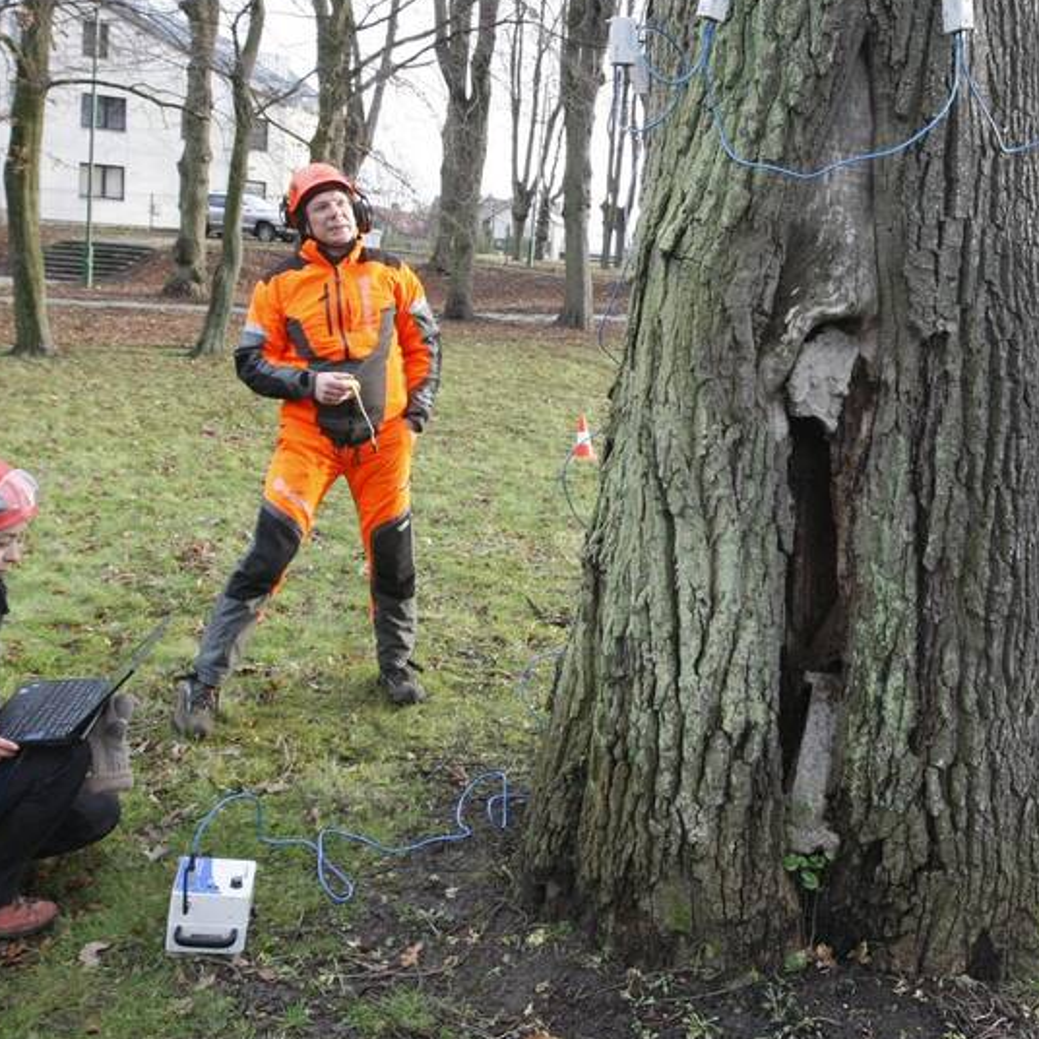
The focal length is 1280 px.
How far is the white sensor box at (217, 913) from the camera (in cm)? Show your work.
Edges: (211, 857), (211, 956)
Physical size ≈ 24.1 cm
Apparent size = 956 − 857 = 99 px
Distance from the camera = focal length × physical size / apparent size = 1280 × 24.1 / 99 = 311.6 cm
